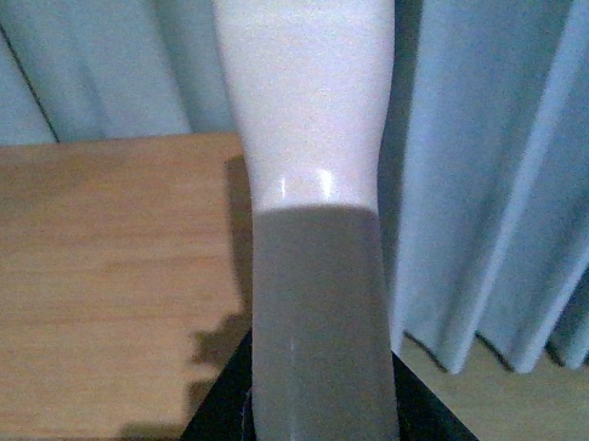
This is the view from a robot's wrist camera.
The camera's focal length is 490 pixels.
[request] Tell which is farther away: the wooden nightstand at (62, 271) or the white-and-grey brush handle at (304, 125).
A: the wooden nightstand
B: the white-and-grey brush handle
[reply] A
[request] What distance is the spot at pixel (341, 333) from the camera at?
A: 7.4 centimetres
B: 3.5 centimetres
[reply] A
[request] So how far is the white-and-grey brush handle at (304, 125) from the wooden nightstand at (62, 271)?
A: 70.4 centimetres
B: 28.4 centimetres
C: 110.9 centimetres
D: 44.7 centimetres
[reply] D
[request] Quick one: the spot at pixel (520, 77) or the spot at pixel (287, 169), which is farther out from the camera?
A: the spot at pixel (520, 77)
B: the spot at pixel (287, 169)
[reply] A
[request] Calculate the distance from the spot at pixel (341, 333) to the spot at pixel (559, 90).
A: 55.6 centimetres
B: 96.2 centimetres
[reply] A
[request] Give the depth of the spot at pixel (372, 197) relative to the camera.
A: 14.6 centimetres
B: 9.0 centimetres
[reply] B
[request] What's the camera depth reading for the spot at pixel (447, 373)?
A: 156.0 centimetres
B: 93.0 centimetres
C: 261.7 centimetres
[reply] B
